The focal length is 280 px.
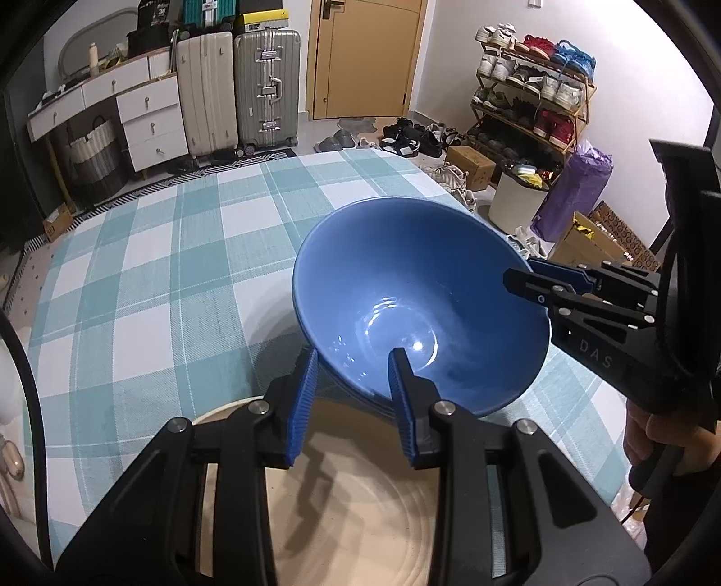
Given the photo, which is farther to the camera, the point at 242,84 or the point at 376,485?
the point at 242,84

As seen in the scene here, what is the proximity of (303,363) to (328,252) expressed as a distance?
0.348 ft

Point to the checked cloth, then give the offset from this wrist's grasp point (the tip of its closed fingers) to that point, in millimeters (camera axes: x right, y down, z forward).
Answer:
(158,271), offset (-270, -47, 183)

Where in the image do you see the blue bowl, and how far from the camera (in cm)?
[419,307], 23.8 cm

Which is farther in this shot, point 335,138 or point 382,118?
point 382,118

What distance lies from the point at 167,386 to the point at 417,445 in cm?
26.4

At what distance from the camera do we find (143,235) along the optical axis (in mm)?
355

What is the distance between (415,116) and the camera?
2618 millimetres

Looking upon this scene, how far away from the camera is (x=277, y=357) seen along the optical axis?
0.26 meters

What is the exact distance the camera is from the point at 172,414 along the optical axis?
0.20 meters

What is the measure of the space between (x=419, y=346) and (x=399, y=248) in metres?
0.09

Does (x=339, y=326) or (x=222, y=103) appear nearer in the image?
(x=339, y=326)

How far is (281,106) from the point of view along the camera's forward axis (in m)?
1.48

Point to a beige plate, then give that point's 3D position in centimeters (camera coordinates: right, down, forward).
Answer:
(343, 510), at (-0.8, 18.8, 16.7)

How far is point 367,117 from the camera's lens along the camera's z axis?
2.49 metres

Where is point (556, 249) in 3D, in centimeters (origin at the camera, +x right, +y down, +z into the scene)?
(100.7, -14.9, 108.7)

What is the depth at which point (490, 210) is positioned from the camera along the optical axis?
1496mm

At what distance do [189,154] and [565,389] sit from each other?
6.791 ft

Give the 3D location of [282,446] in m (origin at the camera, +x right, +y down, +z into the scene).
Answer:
(-0.021, 0.049, 0.069)

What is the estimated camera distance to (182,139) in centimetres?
131.3
